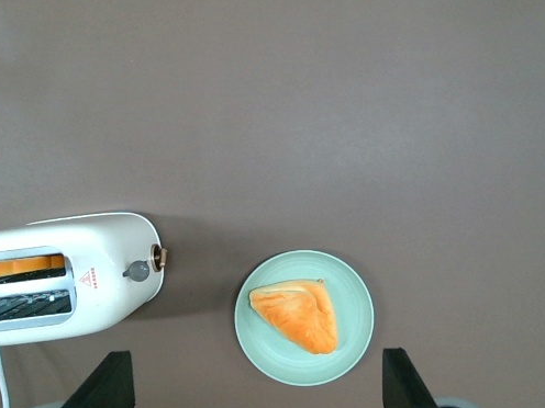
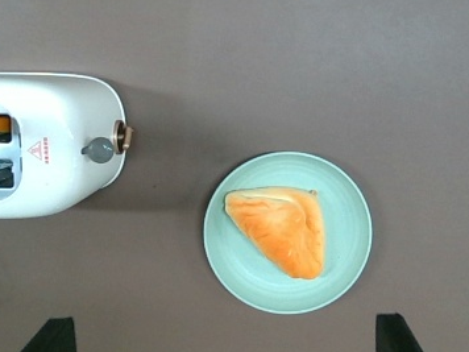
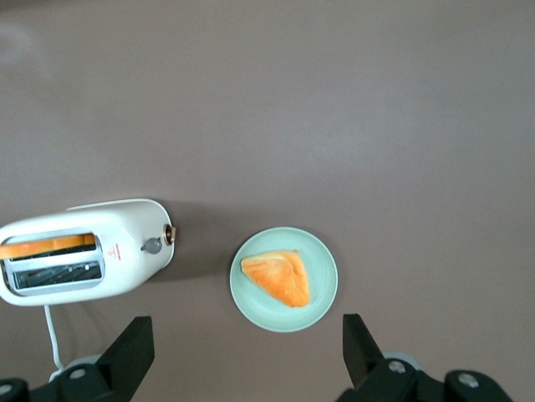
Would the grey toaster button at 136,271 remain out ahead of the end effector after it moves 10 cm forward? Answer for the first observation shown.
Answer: Yes
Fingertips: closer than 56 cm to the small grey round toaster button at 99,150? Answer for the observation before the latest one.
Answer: Yes
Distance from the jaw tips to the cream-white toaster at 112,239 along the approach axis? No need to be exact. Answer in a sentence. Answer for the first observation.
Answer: Along the tool axis, the cream-white toaster at 112,239 sits beyond the tool tip by 33 cm.
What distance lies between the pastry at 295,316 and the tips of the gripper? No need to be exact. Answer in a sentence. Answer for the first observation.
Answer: From the fingertips, the distance to the pastry at 295,316 comes to 44 cm.
